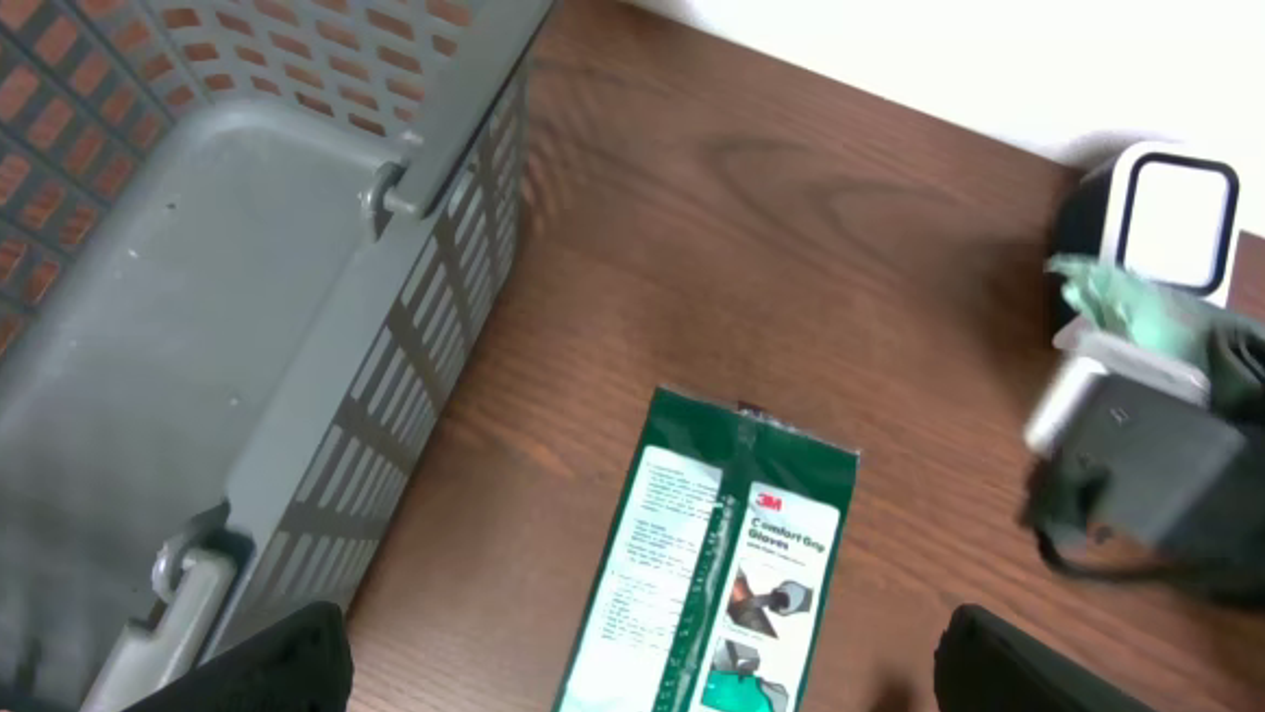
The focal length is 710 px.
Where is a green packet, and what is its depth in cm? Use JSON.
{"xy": [680, 697], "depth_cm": 40.3}
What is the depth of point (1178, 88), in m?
0.45
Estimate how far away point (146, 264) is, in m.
0.43
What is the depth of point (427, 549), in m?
0.42
